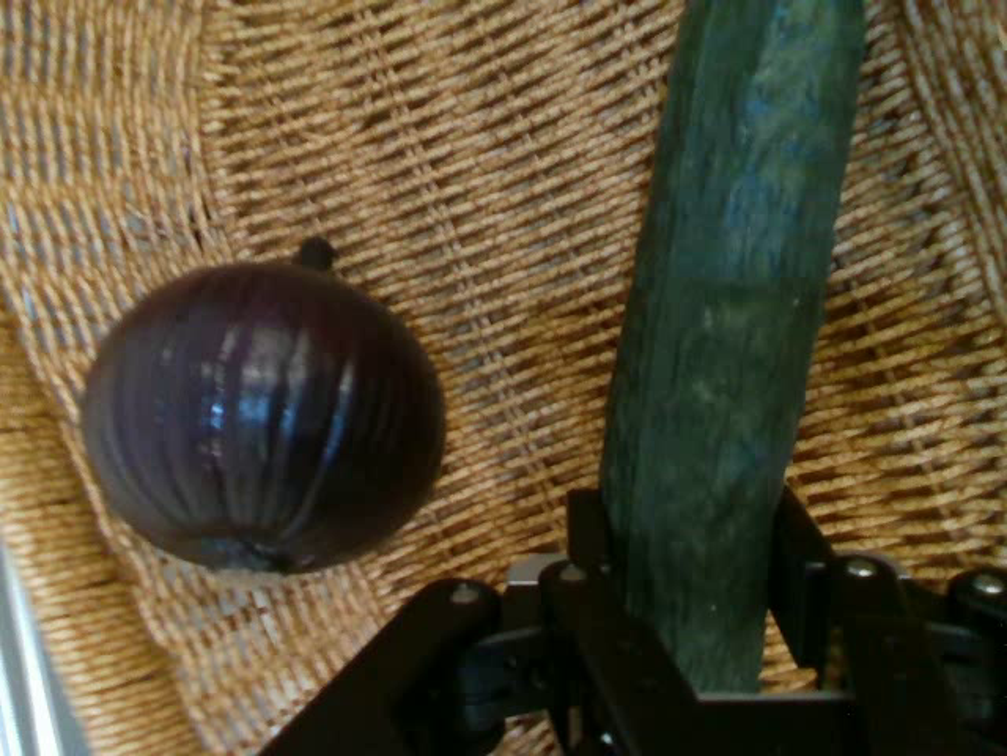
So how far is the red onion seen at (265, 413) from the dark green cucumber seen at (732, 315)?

~9.3 cm

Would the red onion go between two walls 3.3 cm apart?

no

